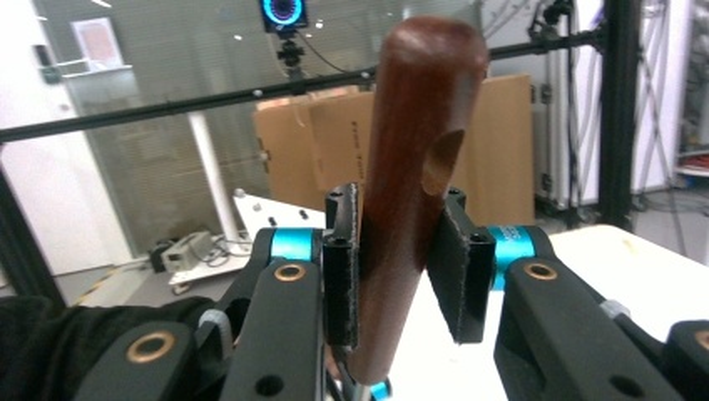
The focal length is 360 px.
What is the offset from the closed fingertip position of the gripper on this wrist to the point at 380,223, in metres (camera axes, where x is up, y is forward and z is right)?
(0.001, -0.024, -0.003)

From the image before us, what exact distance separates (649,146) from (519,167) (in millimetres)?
814

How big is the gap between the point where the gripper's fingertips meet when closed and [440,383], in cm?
35.7

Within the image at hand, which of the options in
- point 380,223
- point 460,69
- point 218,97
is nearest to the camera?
point 460,69

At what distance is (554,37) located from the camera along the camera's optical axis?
119.6cm

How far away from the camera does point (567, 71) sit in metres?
1.205

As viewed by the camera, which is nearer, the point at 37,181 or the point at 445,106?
the point at 445,106

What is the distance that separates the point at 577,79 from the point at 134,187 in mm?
2609

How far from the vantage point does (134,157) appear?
2413 mm

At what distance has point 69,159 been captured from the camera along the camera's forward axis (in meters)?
2.395

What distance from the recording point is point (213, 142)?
2365 millimetres

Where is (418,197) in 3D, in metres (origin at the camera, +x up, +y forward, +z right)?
(0.000, 0.082, 0.014)

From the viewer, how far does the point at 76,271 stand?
8.461 feet

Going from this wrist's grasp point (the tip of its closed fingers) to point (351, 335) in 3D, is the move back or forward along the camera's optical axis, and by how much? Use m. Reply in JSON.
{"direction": "back", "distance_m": 0.027}

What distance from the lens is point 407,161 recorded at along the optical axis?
76mm

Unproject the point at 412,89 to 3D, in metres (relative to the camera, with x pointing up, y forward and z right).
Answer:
(0.021, 0.068, 0.011)

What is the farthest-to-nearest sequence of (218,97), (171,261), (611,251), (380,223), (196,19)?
(196,19) → (171,261) → (218,97) → (611,251) → (380,223)

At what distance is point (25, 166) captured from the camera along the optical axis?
2.375 meters

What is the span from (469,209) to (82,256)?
2.643 metres

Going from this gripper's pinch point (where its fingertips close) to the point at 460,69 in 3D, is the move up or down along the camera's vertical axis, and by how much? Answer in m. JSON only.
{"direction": "up", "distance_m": 0.030}

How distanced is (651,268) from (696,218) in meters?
2.079

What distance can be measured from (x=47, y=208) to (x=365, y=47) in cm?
242.6

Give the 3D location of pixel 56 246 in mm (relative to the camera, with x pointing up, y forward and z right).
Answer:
(-326, 2530, -2093)

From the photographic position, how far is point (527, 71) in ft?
6.815

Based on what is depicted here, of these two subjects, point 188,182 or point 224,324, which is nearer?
point 224,324

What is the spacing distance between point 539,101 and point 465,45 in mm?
2291

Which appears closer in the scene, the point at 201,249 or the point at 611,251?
the point at 611,251
